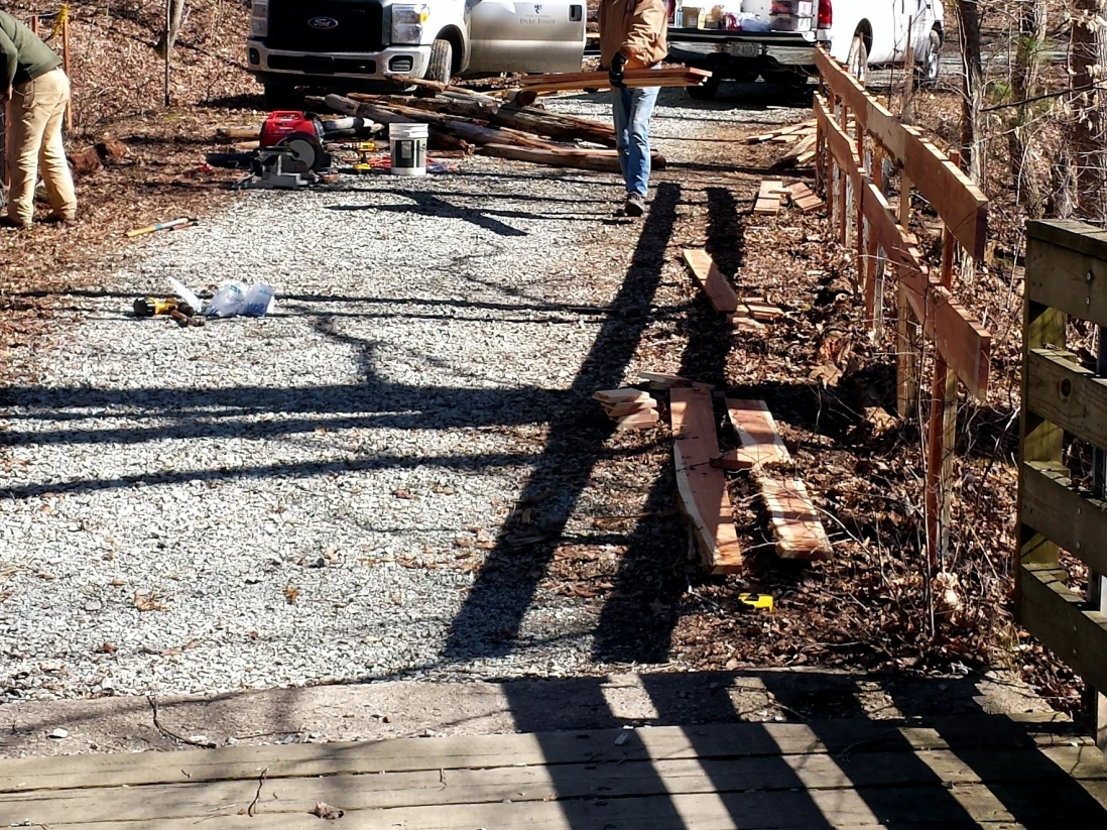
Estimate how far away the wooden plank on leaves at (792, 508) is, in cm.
663.7
